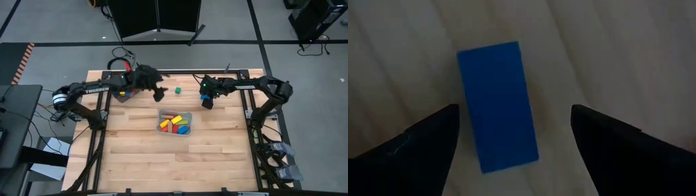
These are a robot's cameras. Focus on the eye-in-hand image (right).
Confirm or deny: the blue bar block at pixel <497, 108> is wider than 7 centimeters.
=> no
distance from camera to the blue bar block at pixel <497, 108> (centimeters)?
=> 10.4
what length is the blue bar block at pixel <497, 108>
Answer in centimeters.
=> 6.0
